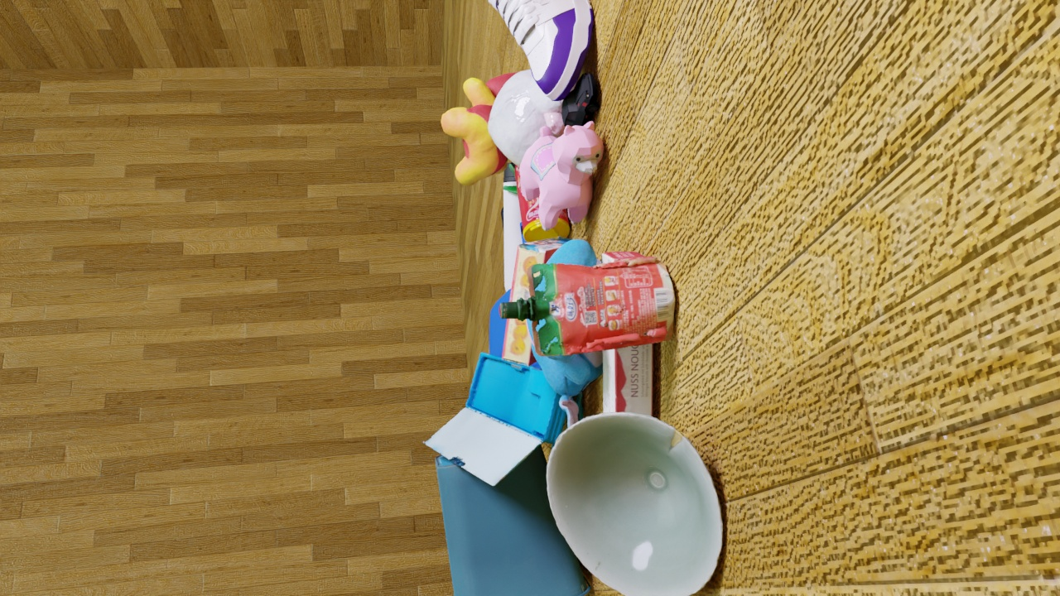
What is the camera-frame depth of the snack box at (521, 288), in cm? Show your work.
Edge pixels: (542, 240), (510, 360)
Physical size across the view ≈ 15.6 cm
Apparent size = sqrt((542 - 510)^2 + (360 - 240)^2) = 124 px
Focal length ≈ 760 px
Distance from the camera = focal length * physical size / apparent size = 760 * 15.6 / 124 = 95.6 cm
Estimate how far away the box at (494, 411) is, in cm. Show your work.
Edge pixels: (538, 368), (471, 474)
Physical size across the view ≈ 17.4 cm
Apparent size = sqrt((538 - 471)^2 + (474 - 368)^2) = 125 px
Distance from the camera = focal length * physical size / apparent size = 760 * 17.4 / 125 = 105.8 cm
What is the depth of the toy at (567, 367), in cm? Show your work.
Edge pixels: (562, 243), (572, 424)
Physical size across the view ≈ 19.7 cm
Apparent size = sqrt((572 - 562)^2 + (424 - 243)^2) = 181 px
Distance from the camera = focal length * physical size / apparent size = 760 * 19.7 / 181 = 82.7 cm
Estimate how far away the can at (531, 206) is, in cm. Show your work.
Edge pixels: (515, 167), (568, 238)
Physical size across the view ≈ 12.8 cm
Apparent size = sqrt((568 - 515)^2 + (238 - 167)^2) = 89 px
Distance from the camera = focal length * physical size / apparent size = 760 * 12.8 / 89 = 109.3 cm
